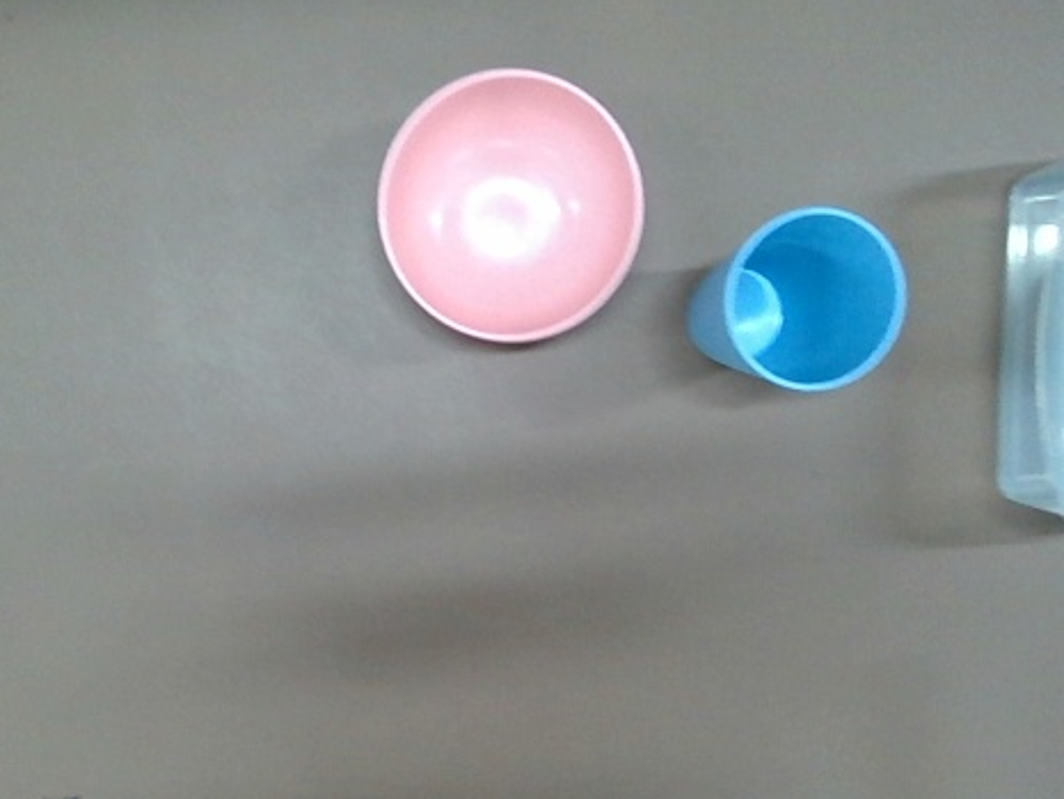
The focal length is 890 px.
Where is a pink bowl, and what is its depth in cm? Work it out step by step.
Pixel: (509, 179)
Endpoints: (510, 69), (510, 342)
Size in the image = 342 - 69 = 273 px
Physical size ≈ 13.8 cm
Depth = focal length · physical size / size in the image = 890 · 13.8 / 273 = 45.0 cm
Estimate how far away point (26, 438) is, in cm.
52.1
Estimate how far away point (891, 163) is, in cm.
50.0
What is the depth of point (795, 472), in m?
0.525
